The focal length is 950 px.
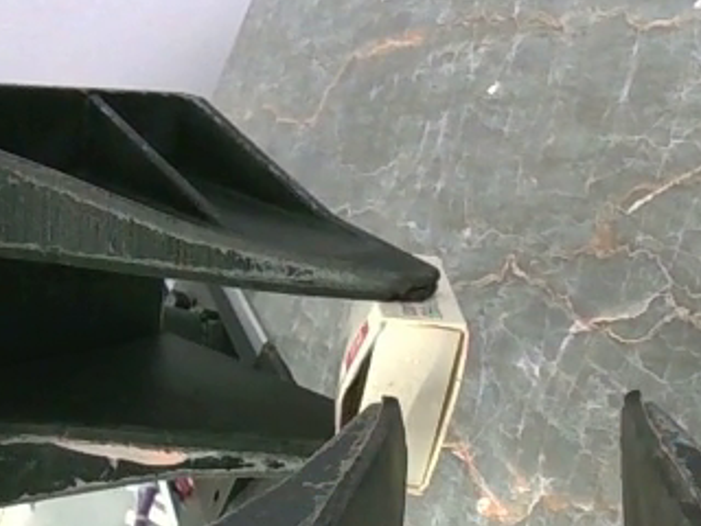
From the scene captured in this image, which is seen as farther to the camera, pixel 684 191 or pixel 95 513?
pixel 95 513

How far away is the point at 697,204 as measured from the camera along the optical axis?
9.89 inches

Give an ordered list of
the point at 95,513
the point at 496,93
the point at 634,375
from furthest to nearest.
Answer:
the point at 95,513, the point at 496,93, the point at 634,375

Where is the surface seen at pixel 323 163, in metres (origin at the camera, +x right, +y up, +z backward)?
(-0.012, 0.050, -0.495)

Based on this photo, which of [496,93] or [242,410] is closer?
[242,410]

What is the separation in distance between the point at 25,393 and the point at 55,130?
0.051 metres

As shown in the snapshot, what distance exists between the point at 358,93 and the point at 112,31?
344mm

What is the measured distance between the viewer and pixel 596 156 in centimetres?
29.8

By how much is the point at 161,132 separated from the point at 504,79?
184 mm

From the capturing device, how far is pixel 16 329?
0.204 m

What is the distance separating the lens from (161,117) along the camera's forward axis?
8.29 inches

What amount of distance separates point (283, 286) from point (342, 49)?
37.0cm

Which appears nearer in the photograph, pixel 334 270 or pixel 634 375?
pixel 334 270

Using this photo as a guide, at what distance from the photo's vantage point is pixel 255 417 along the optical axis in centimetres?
18.8

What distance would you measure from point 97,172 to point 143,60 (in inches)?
23.67

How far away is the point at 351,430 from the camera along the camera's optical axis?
0.428ft

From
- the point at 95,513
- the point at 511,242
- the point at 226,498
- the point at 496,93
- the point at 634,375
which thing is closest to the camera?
the point at 634,375

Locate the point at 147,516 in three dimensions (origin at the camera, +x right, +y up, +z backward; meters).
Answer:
(-0.112, -0.144, -0.557)

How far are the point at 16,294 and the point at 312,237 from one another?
0.208 feet

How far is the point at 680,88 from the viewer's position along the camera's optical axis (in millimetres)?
272

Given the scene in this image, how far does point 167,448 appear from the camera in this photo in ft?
0.584

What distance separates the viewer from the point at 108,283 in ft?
0.711

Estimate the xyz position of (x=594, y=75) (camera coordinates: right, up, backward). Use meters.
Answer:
(0.082, 0.063, -0.312)
